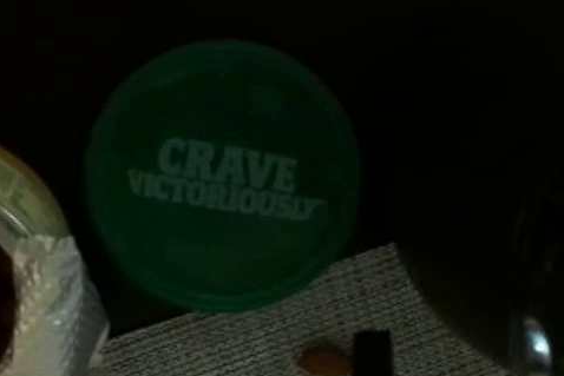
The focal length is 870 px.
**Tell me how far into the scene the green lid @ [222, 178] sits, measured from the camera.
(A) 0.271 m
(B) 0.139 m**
A

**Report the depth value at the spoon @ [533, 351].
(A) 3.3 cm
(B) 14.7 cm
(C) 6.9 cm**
B

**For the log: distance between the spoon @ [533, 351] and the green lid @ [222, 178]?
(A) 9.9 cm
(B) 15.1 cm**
B

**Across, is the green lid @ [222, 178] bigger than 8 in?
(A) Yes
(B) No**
B

